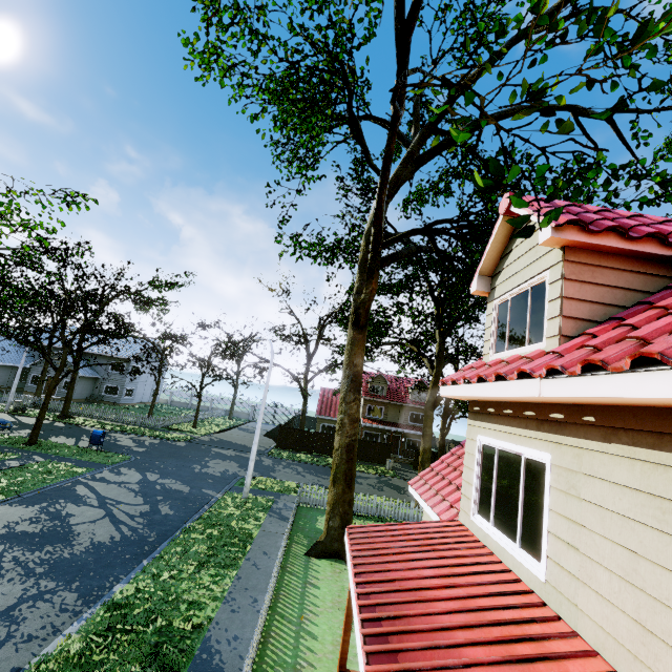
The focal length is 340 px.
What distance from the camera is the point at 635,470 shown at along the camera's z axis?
115 inches

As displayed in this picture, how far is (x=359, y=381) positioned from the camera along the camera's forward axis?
1430 centimetres

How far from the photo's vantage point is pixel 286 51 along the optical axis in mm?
14234

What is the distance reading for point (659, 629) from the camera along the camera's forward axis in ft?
8.23

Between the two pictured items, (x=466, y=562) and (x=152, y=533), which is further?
(x=152, y=533)

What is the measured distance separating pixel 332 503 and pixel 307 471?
536 inches

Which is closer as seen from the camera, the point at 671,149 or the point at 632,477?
the point at 632,477

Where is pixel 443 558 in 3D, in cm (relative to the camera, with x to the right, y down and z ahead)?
(153, 315, 477)

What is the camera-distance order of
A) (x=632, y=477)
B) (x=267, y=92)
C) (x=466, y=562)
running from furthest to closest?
(x=267, y=92)
(x=466, y=562)
(x=632, y=477)

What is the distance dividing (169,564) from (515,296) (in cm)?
1236

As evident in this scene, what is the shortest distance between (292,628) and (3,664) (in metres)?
5.73

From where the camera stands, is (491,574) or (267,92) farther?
(267,92)

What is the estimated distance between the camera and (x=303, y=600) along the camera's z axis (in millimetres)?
9625

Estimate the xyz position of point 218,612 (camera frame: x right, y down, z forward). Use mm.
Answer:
(-2994, 7076, 8594)

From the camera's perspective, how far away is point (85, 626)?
760 centimetres

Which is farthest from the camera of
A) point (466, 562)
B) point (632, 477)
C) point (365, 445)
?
point (365, 445)

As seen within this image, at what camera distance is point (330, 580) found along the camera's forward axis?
10820 mm

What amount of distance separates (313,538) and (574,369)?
13.7 m

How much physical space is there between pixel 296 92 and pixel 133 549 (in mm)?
21091

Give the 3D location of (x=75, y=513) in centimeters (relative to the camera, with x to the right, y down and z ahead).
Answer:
(-1000, 682, 1288)

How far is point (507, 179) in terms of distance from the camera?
3.06 metres

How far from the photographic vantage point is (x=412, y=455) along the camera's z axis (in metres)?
36.8

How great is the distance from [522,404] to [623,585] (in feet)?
7.32
